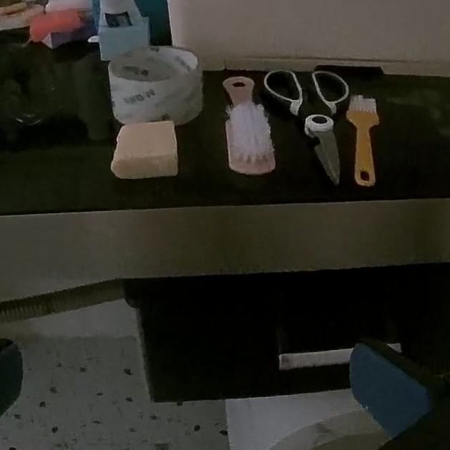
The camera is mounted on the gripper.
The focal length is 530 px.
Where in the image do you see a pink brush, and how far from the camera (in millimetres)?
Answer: (248, 135), 408 millimetres
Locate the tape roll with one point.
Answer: (154, 83)
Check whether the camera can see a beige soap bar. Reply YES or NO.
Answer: YES
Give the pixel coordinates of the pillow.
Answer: I can't spot any pillow.
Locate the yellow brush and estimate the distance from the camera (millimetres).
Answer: (363, 139), 429 millimetres
